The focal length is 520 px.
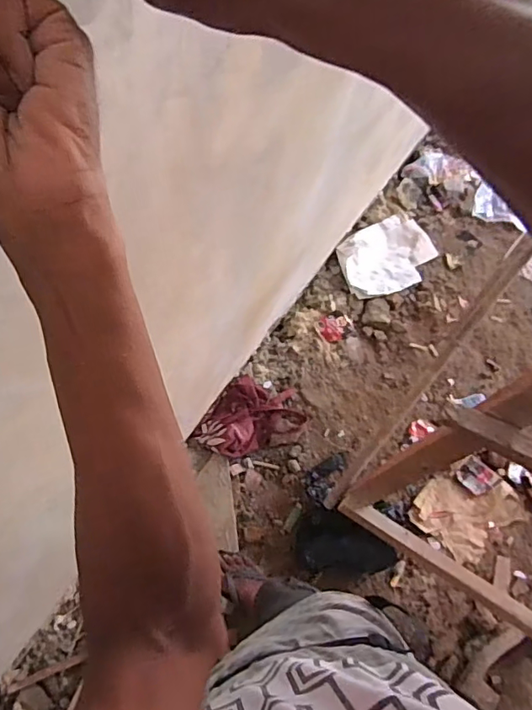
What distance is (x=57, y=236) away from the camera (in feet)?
0.698

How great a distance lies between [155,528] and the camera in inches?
10.39

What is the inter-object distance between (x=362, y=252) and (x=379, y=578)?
0.923 metres

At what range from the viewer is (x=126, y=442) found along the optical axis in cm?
25.2

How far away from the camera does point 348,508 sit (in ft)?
4.337

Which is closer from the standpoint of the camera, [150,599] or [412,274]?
[150,599]

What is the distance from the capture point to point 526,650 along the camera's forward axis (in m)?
1.346

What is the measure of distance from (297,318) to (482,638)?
0.933 metres

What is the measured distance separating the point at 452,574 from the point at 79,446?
1.239m

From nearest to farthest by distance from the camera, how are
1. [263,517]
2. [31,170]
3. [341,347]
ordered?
[31,170] → [263,517] → [341,347]

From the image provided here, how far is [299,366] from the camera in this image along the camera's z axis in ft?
5.011

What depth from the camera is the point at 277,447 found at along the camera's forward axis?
4.747ft

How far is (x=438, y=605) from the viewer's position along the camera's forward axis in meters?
1.367

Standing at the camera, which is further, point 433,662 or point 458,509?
point 458,509

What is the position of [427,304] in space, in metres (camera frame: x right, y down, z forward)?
(0.456, -0.145, 1.660)

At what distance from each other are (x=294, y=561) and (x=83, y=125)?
1.355 metres

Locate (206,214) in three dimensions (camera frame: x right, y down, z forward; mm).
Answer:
(-76, -169, 636)

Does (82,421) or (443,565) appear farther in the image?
(443,565)

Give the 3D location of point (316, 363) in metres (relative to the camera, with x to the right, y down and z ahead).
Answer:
(0.132, 0.027, 1.546)

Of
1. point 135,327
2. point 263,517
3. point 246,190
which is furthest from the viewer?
point 263,517

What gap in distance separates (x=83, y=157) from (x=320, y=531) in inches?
50.92

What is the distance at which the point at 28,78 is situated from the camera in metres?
0.201

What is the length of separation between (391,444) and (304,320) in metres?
0.424
